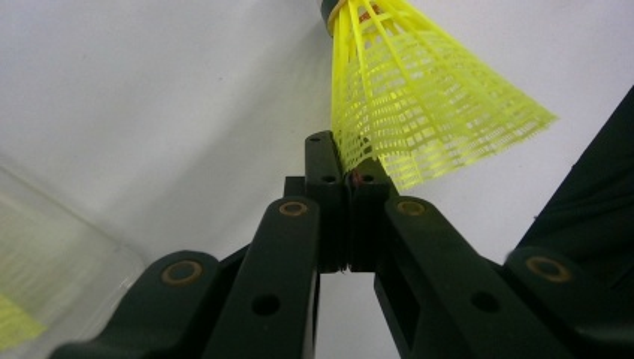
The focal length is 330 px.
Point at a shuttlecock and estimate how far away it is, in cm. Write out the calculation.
Location: (419, 105)
Edge pixels: (374, 156), (460, 43)
Apparent size = √((460 − 374)² + (156 − 43)²) = 142 px
Actual size ≈ 4.0 cm
Depth = focal length × actual size ÷ apparent size = 330 × 4.0 ÷ 142 = 9.3 cm
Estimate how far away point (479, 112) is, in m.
0.086
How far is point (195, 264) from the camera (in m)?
0.064
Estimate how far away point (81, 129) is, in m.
0.112
